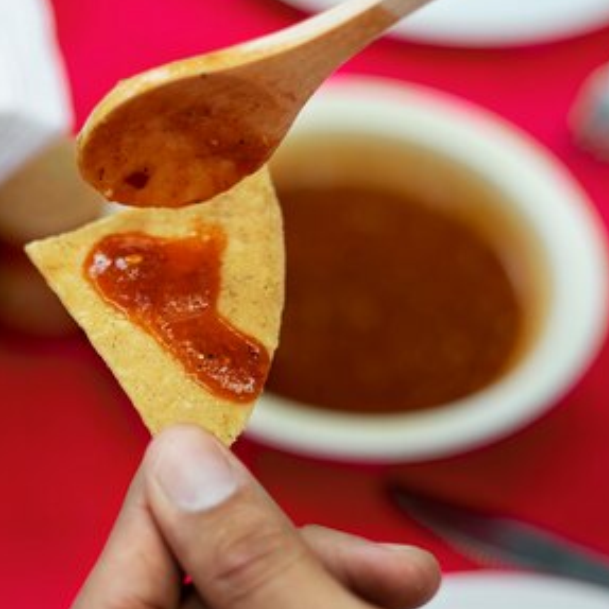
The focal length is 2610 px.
The estimated depth of the tortilla chip at [234, 300] from the camera is 66.8 cm.
The camera's distance to the white ceramic dish at [554, 236] is greater than its distance to the spot at pixel [170, 155] by 24.4 cm.
The range from the camera to the white bowl of salsa at [427, 279] is 91.2 cm.
